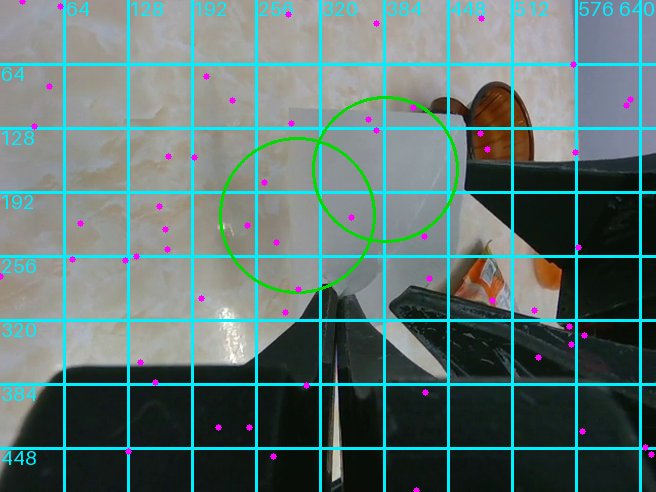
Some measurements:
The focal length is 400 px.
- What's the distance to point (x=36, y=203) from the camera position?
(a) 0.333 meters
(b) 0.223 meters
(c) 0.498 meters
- (b)
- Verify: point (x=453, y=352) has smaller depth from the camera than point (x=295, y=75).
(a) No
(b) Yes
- (b)
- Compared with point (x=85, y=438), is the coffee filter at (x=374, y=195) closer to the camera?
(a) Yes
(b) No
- (b)
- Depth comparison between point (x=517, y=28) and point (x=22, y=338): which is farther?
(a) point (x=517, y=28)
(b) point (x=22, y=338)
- (a)
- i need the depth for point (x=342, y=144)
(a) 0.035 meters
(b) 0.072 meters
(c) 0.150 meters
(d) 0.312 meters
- (c)
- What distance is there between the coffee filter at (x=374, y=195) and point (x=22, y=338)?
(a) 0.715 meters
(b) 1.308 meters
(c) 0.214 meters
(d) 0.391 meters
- (c)
